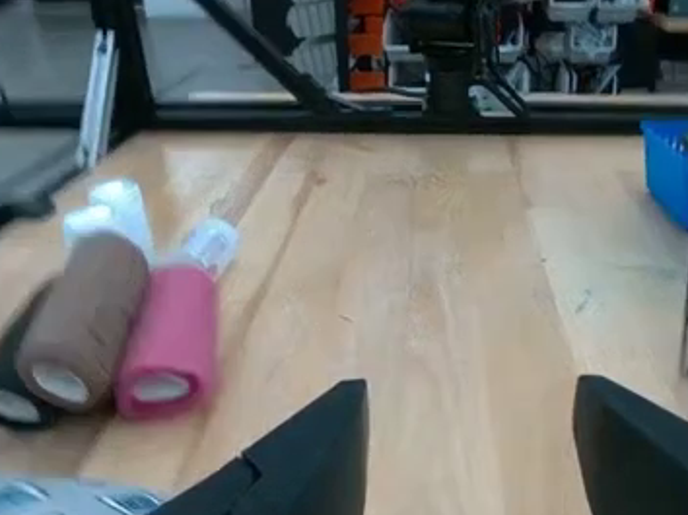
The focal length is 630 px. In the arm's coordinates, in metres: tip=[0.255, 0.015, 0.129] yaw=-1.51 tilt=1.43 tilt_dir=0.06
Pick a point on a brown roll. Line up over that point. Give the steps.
Brown roll: pixel (86, 321)
Spot straight below the gripper: below the image
Gap right in the image: about -0.163 m
Gap up in the image: about 0.162 m
Image right, in the arm's axes = (cos(yaw), sin(yaw)) = (cos(-1.51), sin(-1.51)) = (0.061, -0.998)
Image up, in the arm's axes = (-sin(yaw), cos(yaw)) = (0.998, 0.061)
Move = gap right * image right + gap up * image up = -0.163 * (0.061, -0.998) + 0.162 * (0.998, 0.061) = (0.152, 0.173) m
New position = tip + move = (0.255, 0.015) + (0.152, 0.173) = (0.407, 0.188) m
Distance to move = sqrt(0.152^2 + 0.173^2) = 0.230 m
Already lined up (within 0.02 m)? 0.230 >= 0.02, so no
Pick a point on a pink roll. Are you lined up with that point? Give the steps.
Pink roll: pixel (170, 341)
Spot straight below the gripper: below the image
Gap right in the image: about -0.130 m
Gap up in the image: about 0.171 m
Image right, in the arm's axes = (cos(yaw), sin(yaw)) = (cos(-1.51), sin(-1.51)) = (0.061, -0.998)
Image up, in the arm's axes = (-sin(yaw), cos(yaw)) = (0.998, 0.061)
Move = gap right * image right + gap up * image up = -0.130 * (0.061, -0.998) + 0.171 * (0.998, 0.061) = (0.163, 0.140) m
New position = tip + move = (0.255, 0.015) + (0.163, 0.140) = (0.418, 0.155) m
Distance to move = sqrt(0.163^2 + 0.140^2) = 0.215 m
Lined up (within 0.02 m)? 0.215 >= 0.02, so no
